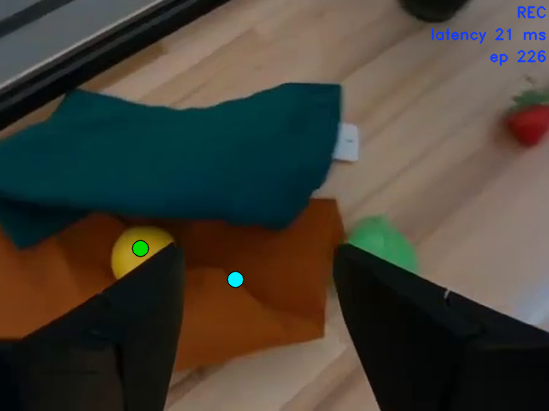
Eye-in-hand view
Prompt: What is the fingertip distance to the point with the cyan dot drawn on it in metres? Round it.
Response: 0.17 m

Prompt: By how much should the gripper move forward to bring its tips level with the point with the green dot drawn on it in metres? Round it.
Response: 0.12 m

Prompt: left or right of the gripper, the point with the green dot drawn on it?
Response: Left

